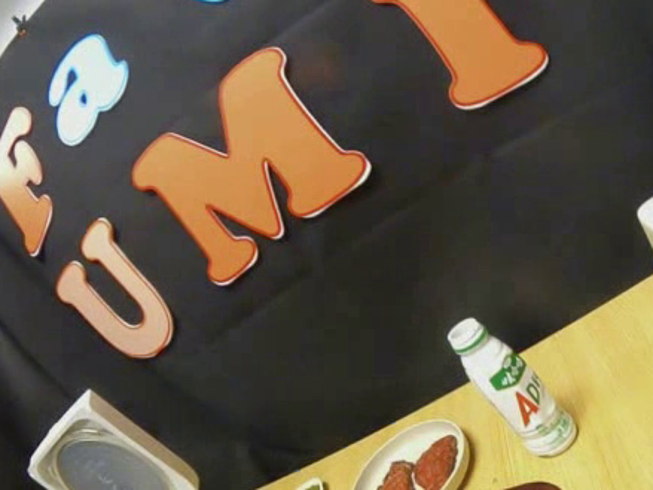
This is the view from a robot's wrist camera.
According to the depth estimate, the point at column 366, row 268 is 75.9 cm from the camera.
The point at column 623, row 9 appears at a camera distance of 53.0 cm.
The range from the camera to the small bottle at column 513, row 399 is 41.0 cm.
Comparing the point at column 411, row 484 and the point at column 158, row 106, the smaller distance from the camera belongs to the point at column 411, row 484.
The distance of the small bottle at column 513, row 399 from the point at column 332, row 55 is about 60.0 cm.
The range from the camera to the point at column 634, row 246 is 62.0 cm.
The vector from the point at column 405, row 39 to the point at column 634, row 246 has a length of 50.9 cm.
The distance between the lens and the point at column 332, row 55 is 68.8 cm.
